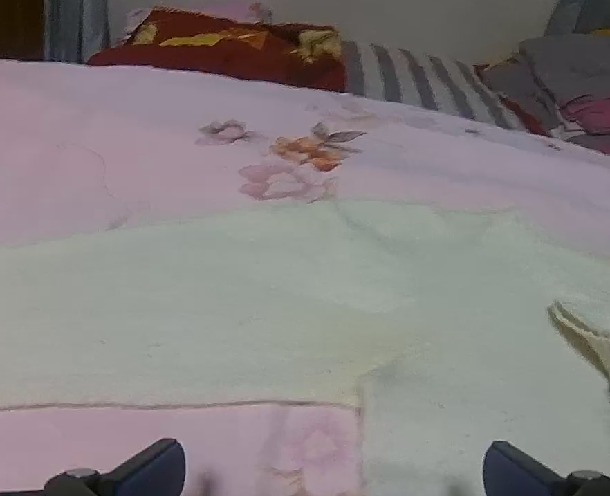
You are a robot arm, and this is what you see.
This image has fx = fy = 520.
hey which is further back, pixel (x=597, y=218) or pixel (x=344, y=1) pixel (x=344, y=1)
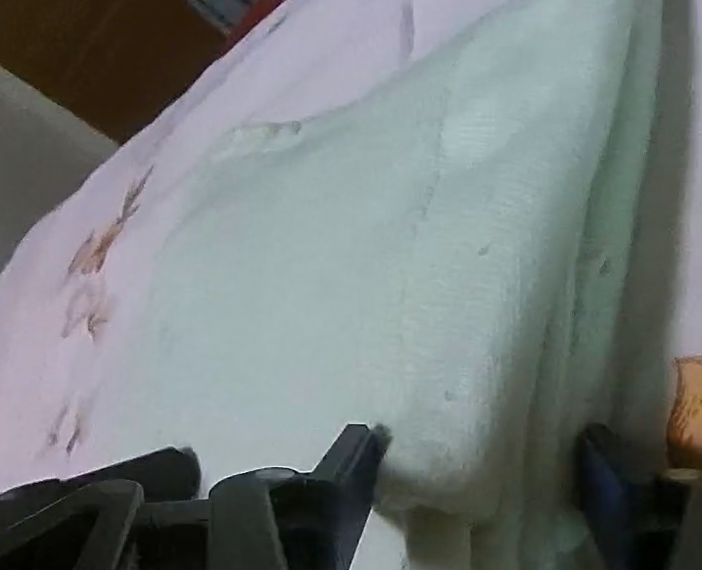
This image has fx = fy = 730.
hey which is further back, pixel (x=533, y=224) or pixel (x=699, y=2) pixel (x=699, y=2)
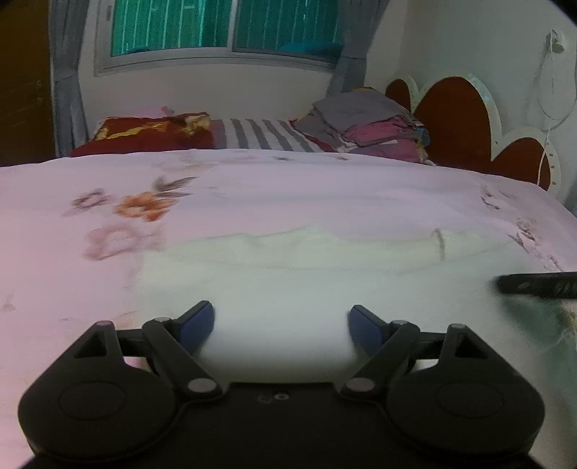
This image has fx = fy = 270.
hey which is further back, pixel (x=265, y=253) or pixel (x=444, y=53) pixel (x=444, y=53)
